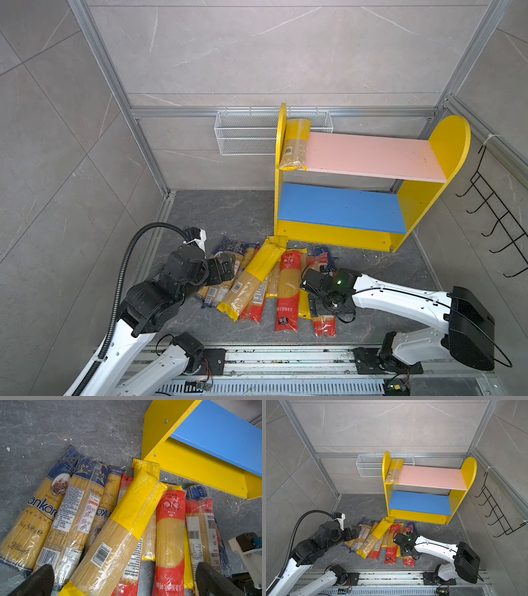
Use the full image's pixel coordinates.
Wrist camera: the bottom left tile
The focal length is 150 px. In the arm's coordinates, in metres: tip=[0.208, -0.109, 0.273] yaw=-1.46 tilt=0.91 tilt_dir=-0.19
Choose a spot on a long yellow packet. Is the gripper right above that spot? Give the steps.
Long yellow packet: pixel (120, 529)
Spot straight below the gripper: (84, 561)
Offset right in the image: about 0.067 m
Offset up in the image: about 0.056 m
Image right, in the arm's axes = (cos(yaw), sin(yaw)) = (cos(-1.46), sin(-1.46)) = (0.111, -0.994)
Image up, in the arm's axes = (-sin(yaw), cos(yaw)) = (0.994, 0.111)
Move = offset right * image right + offset up * image up = 0.067 * (0.111, -0.994) + 0.056 * (0.994, 0.111) = (0.063, -0.060) m
New position = tip + move = (0.208, -0.109) + (0.063, -0.060) = (0.271, -0.169) m
Length of the move = sqrt(0.063^2 + (-0.060)^2) = 0.087 m
Lined up (within 0.02 m)? 0.087 >= 0.02, so no
